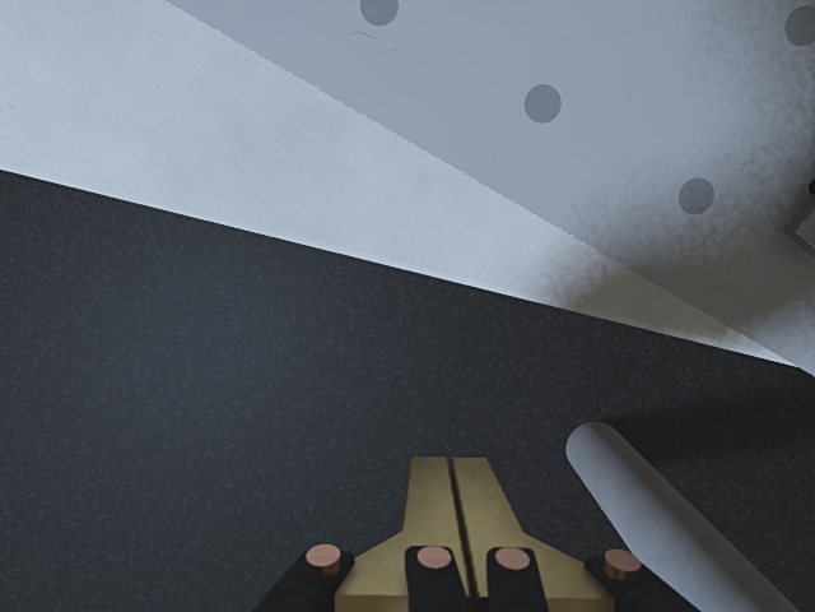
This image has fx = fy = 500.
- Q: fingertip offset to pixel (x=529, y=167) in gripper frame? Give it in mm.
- Right 22 millimetres, up 67 millimetres, forward 31 millimetres.
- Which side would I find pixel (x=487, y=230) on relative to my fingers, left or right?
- Right.
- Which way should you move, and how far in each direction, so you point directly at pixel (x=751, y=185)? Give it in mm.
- Right 79 millimetres, up 62 millimetres.
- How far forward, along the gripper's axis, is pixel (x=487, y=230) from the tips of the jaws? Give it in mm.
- 32 millimetres.
